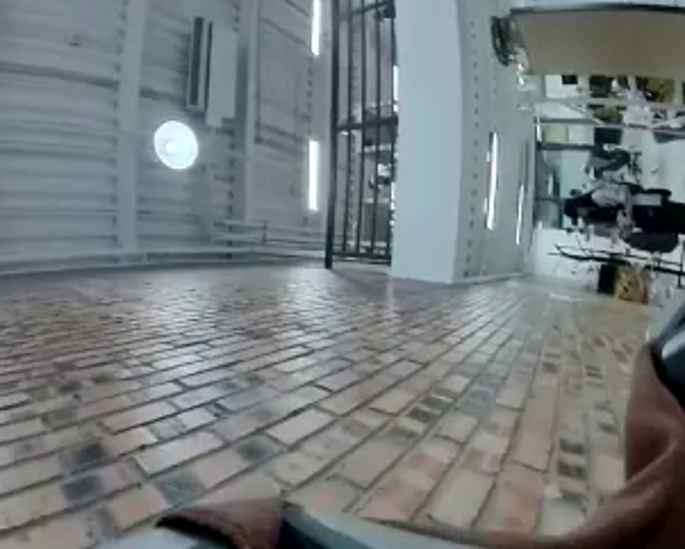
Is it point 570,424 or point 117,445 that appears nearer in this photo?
point 117,445

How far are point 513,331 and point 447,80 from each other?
109.56 inches

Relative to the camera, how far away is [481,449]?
0.460 meters

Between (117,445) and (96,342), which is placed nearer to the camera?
(117,445)

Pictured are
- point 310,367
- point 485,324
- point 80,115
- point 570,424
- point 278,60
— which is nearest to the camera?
point 570,424

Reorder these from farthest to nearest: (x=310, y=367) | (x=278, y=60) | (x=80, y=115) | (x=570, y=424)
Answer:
(x=278, y=60), (x=80, y=115), (x=310, y=367), (x=570, y=424)

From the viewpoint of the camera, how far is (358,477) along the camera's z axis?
0.371 metres

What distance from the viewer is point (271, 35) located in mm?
5471

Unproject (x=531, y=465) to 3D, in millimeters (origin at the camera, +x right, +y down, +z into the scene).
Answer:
(281, 258, 427)

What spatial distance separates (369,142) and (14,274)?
12.986ft

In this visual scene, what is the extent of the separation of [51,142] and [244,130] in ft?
9.327

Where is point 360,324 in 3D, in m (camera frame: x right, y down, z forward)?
(0.067, 0.175, 1.216)

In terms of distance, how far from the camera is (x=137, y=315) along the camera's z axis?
1.084 m

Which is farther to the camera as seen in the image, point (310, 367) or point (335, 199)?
point (335, 199)

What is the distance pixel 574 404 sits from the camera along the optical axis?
2.174 feet

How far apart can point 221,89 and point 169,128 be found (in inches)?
73.44

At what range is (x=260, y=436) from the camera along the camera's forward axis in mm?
434

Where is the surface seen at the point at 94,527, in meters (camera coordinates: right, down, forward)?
(-0.227, 0.233, 0.213)

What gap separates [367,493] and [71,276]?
2902 mm

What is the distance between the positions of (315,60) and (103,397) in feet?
24.129

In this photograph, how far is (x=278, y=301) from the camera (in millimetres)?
1571

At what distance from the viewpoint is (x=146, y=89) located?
389.1 centimetres

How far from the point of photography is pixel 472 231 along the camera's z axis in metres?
3.723
